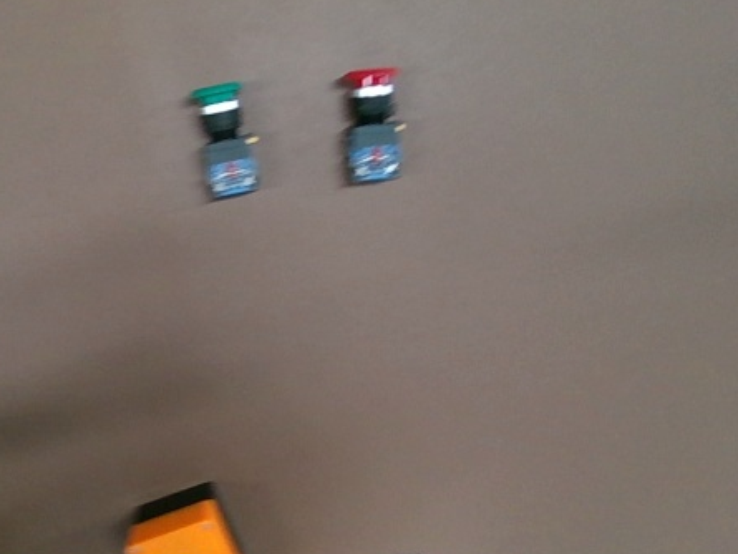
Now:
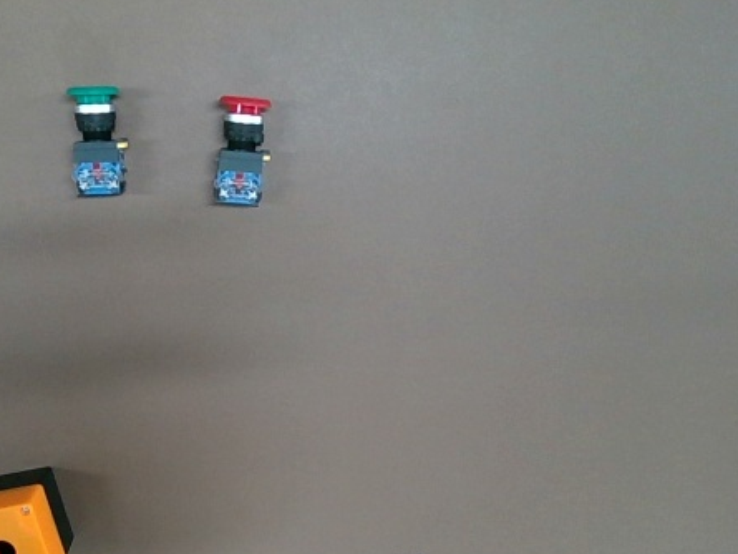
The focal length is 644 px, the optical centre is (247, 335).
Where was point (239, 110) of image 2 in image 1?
[367, 83]
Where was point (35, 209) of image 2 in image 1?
[168, 221]
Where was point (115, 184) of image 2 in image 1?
[251, 181]
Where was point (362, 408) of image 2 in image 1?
[521, 370]
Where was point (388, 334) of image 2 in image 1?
[540, 289]
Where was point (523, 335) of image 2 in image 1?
[679, 267]
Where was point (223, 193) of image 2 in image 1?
[358, 171]
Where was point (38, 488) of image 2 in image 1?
[207, 504]
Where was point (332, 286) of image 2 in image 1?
[477, 249]
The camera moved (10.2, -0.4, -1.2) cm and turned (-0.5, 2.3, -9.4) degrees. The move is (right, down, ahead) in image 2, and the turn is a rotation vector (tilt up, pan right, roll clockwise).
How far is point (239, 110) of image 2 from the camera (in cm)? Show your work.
Match in image 1: (367, 83)
Lens distortion: small
Without the rotation = (367, 83) rotated by (0.5, -2.3, 9.4) degrees = (381, 99)
Shift in x = 381 - 239 = 142 px
Pixels from centre = 381 - 247 = 134 px
Depth = (focal length * move right - pixels from centre * move ahead) / shift = (644 * 10.2 - 134 * (-1.2)) / 142 = (6568.8 - (-160.8)) / 142 = 6729.6 / 142 = 47.4 cm
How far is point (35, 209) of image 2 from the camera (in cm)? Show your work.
Match in image 1: (168, 221)
Lens distortion: small
Without the rotation = (168, 221) rotated by (0.5, -2.3, 9.4) degrees = (162, 201)
Shift in x = 162 - 35 = 127 px
Pixels from centre = 162 - 247 = -85 px
Depth = (focal length * move right - pixels from centre * move ahead) / shift = (644 * 10.2 - (-85) * (-1.2)) / 127 = (6568.8 - 102) / 127 = 6466.8 / 127 = 50.9 cm
